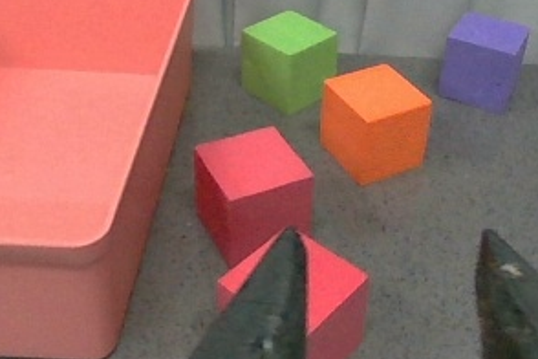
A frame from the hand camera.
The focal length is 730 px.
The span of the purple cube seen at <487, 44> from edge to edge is 64 millimetres.
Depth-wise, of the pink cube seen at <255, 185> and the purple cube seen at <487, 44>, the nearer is the pink cube.
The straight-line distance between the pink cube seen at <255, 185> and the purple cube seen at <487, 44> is 274 millimetres.
